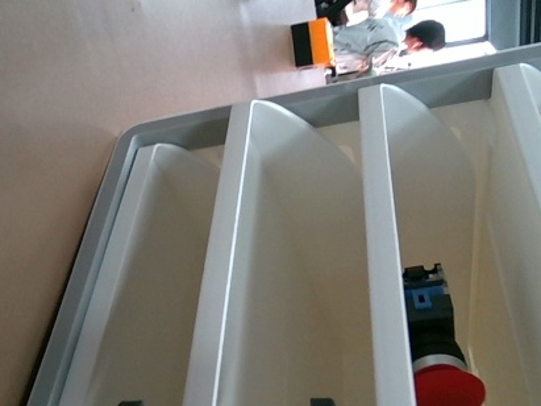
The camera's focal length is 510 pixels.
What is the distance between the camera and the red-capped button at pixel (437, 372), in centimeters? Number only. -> 22.0
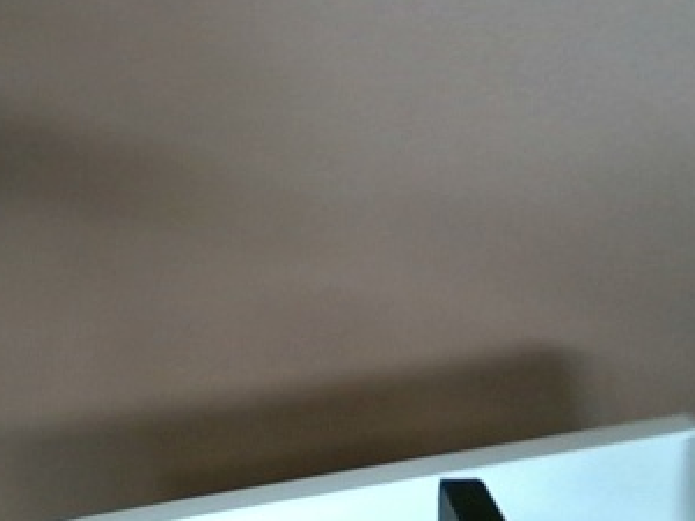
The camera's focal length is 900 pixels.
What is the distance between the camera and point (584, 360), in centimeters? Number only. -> 41.2
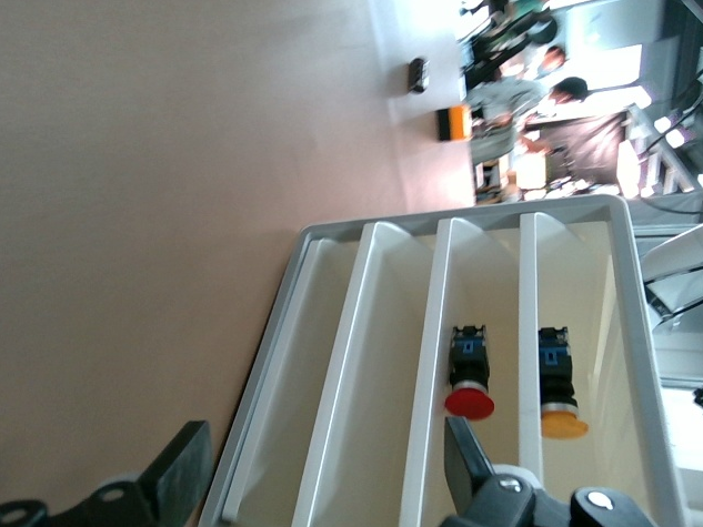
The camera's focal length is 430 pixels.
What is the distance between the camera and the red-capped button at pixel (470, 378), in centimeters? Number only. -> 34.5
